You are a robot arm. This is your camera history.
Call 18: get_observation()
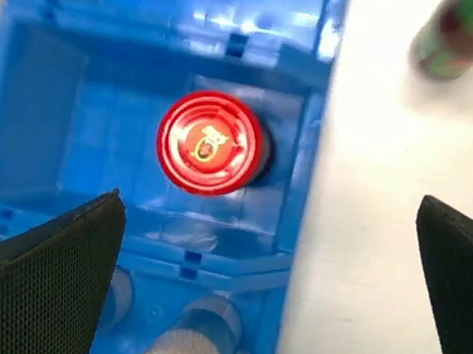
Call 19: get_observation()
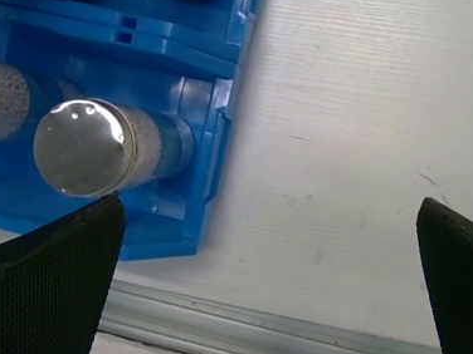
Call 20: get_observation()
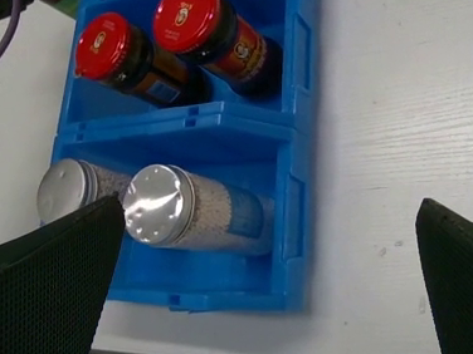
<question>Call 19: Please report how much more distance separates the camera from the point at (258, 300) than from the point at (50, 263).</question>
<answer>330 mm.</answer>
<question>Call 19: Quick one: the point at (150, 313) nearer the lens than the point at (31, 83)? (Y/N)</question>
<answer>N.</answer>
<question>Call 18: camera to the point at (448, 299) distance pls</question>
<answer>118 mm.</answer>
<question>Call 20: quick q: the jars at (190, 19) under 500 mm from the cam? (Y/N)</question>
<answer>Y.</answer>
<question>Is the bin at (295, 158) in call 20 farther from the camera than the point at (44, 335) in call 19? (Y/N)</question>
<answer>Y.</answer>
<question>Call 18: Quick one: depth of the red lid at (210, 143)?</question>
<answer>308 mm.</answer>
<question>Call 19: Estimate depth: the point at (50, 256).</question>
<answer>111 mm.</answer>
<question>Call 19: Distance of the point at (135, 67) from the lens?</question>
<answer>445 mm.</answer>
